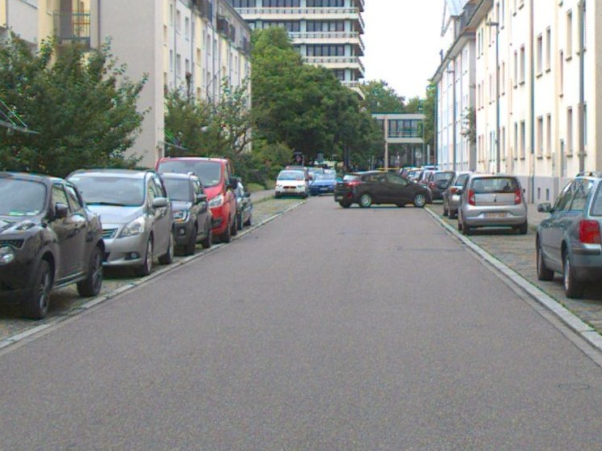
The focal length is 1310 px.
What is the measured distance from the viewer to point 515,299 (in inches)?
620

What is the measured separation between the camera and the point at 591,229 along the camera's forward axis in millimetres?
15115

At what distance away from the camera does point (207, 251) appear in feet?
91.2

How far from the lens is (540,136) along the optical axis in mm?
51622

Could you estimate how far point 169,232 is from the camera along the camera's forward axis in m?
23.3

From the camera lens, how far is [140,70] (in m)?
53.1

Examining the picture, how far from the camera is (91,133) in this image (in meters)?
38.2

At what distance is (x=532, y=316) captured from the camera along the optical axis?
13900 mm
